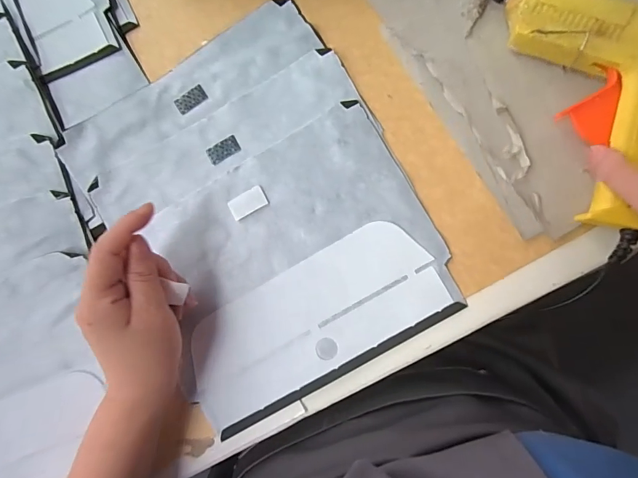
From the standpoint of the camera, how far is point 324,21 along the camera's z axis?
34.5 cm

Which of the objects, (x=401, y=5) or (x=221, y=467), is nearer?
(x=401, y=5)

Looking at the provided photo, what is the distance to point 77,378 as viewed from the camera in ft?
1.143

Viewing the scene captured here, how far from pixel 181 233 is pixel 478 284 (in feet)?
0.845

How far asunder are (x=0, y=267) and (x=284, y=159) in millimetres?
266

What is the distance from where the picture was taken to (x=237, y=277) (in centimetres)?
34.2

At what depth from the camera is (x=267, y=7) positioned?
356 mm

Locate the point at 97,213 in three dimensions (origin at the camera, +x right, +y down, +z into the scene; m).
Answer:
(-0.204, -0.023, 0.366)

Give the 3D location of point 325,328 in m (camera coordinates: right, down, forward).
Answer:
(0.005, 0.075, 0.331)

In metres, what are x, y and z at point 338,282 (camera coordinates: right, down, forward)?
(0.016, 0.036, 0.331)

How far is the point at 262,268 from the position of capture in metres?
0.340

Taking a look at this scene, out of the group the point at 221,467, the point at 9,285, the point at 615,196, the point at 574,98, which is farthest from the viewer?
the point at 221,467

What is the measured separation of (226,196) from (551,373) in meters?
0.341

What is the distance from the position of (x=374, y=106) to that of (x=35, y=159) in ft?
1.004

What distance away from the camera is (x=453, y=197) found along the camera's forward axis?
0.322 meters

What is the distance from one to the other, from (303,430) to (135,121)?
313mm

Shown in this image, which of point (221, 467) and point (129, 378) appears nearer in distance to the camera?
point (129, 378)

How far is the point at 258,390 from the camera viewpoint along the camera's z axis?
1.107ft

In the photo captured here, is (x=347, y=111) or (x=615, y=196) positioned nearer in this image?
(x=615, y=196)

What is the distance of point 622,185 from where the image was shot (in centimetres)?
26.7

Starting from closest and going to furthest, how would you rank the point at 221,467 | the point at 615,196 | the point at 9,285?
the point at 615,196 < the point at 9,285 < the point at 221,467

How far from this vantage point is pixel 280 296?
0.337 m

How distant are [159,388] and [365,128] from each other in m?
0.261
